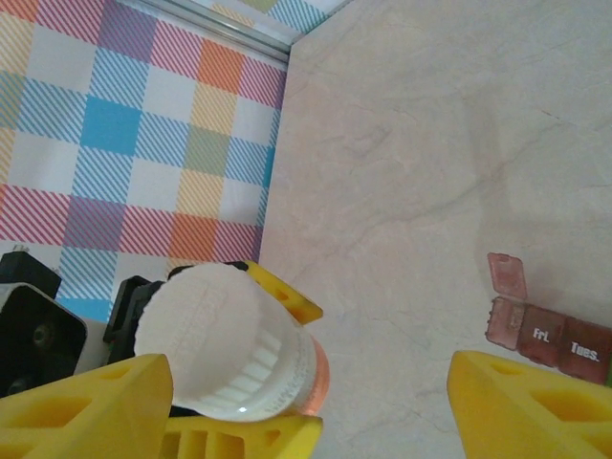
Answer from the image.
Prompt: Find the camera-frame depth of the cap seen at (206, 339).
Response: It's 104 millimeters away.

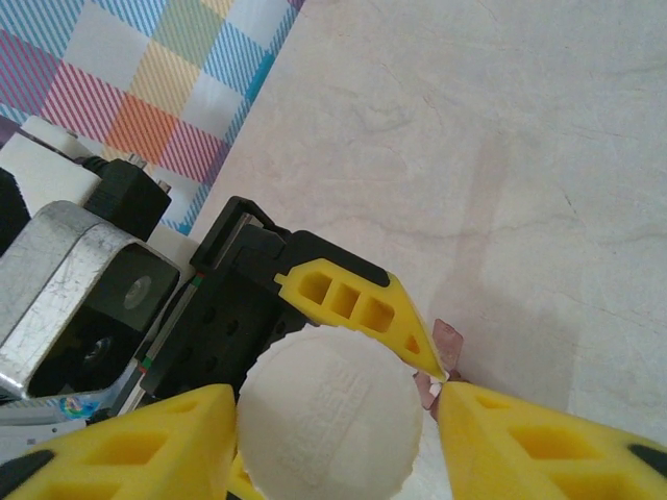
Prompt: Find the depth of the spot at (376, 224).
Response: It's 444 millimeters away.

